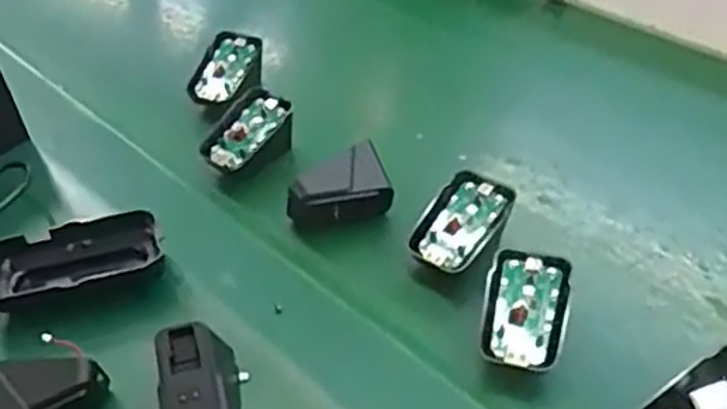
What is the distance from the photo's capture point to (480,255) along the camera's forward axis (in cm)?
48.2

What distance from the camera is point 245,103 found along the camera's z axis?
0.591 metres

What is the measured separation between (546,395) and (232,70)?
1.204 feet

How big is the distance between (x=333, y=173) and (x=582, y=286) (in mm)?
169

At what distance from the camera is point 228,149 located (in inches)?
22.44

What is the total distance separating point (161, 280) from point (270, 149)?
138 millimetres

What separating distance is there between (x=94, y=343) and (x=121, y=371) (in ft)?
0.083

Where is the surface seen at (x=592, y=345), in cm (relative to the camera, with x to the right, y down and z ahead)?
(13.1, 8.0, 45.8)

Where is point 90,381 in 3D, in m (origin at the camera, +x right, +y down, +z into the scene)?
(-0.142, 0.092, 0.404)

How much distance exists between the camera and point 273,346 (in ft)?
1.513

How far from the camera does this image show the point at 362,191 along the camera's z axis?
518 mm

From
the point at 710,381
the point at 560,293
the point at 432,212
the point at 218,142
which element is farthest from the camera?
the point at 218,142

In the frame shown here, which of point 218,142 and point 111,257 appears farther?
point 218,142

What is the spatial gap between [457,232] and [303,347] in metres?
0.121

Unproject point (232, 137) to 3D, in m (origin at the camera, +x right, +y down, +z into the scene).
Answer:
(-0.096, -0.049, 0.579)

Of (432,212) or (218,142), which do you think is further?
(218,142)

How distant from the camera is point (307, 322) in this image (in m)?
0.469

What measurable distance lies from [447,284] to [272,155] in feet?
0.569

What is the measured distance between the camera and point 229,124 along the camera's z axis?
582 millimetres

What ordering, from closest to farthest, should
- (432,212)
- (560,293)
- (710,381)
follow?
1. (710,381)
2. (560,293)
3. (432,212)

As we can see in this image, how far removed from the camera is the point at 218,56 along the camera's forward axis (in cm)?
64.5

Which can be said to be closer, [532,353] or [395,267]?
[532,353]

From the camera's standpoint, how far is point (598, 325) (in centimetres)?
46.8
